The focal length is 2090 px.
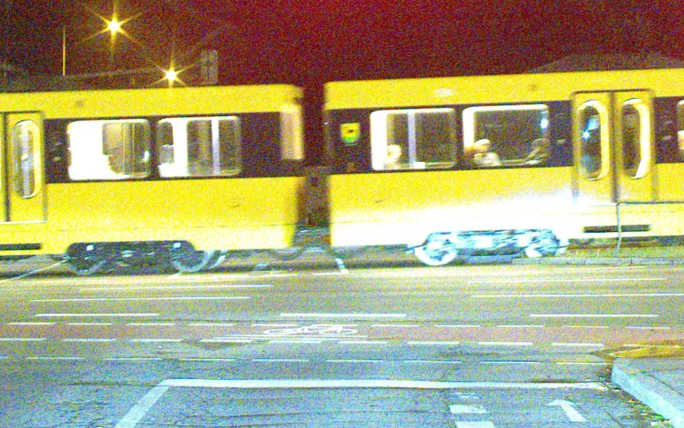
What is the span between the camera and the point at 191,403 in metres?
14.5

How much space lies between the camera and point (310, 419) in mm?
13620

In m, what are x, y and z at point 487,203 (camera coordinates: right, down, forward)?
(2.64, -0.19, 37.83)

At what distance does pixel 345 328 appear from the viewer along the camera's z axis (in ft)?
74.0

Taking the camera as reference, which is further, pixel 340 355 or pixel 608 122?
pixel 608 122

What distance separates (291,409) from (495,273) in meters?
19.6

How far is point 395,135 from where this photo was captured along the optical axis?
124 ft

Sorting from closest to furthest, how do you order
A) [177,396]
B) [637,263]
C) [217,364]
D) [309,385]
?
1. [177,396]
2. [309,385]
3. [217,364]
4. [637,263]

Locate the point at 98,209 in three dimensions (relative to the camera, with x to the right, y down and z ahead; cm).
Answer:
(-449, -7, 3868)

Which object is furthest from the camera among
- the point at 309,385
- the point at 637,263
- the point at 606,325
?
the point at 637,263

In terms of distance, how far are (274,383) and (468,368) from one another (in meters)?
2.18

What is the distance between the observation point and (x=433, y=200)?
124 feet

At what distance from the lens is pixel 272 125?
3832cm

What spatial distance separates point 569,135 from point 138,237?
8.11 meters

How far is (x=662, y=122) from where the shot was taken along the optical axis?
3745 cm

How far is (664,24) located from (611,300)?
48.4 m

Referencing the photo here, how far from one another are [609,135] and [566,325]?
15.1 meters

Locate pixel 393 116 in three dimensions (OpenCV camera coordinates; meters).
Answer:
(0.95, -1.78, 38.20)

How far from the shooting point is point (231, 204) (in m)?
38.4

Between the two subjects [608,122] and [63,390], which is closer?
[63,390]

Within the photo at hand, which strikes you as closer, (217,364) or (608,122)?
(217,364)

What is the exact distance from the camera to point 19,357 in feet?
60.3

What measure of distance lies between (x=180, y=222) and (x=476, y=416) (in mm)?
25144
